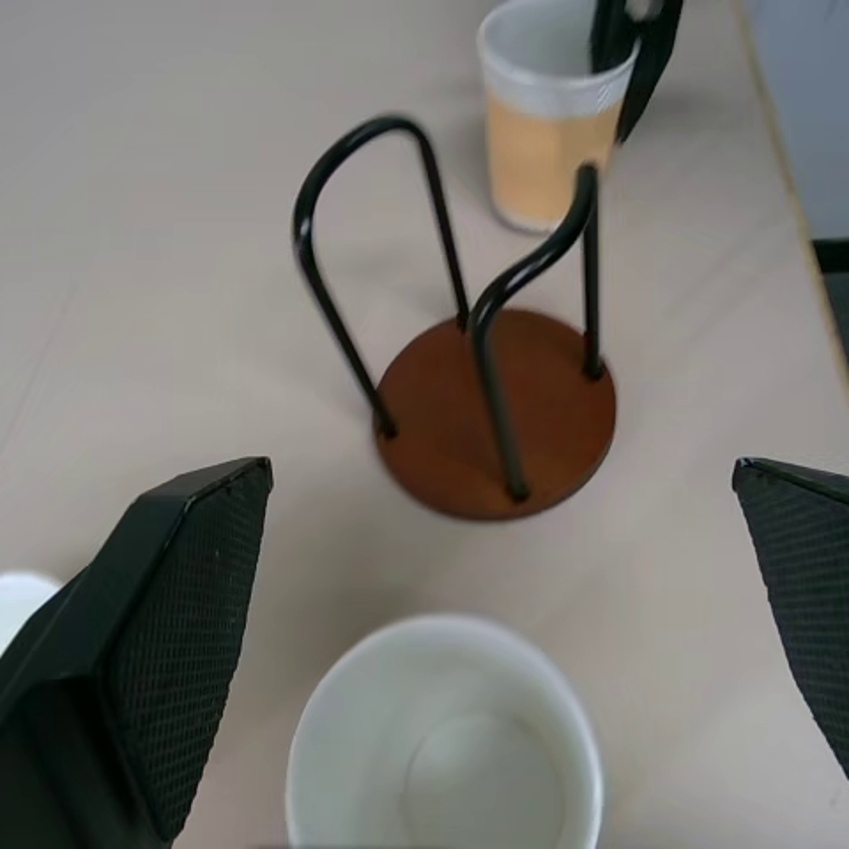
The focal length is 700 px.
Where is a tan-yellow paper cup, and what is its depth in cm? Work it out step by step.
Pixel: (552, 110)
Edges: (487, 115), (618, 115)
Apparent span = 618 - 487 = 131 px
Physical span ~ 5.5 cm
Distance = focal length * physical span / apparent span = 700 * 5.5 / 131 = 29.4 cm
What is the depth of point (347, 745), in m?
0.195
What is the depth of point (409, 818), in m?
0.232
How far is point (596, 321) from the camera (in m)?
0.261
